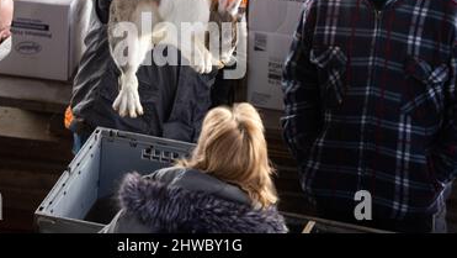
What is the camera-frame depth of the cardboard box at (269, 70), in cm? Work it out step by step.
Opposite edges: (270, 32), (260, 107)
Real size parallel to the image plane ≈ 31.2 cm
Apparent size = √((270 - 260)² + (107 - 32)²) = 76 px
Focal length ≈ 1700 px
Depth = focal length · real size / apparent size = 1700 · 31.2 / 76 = 697.9 cm
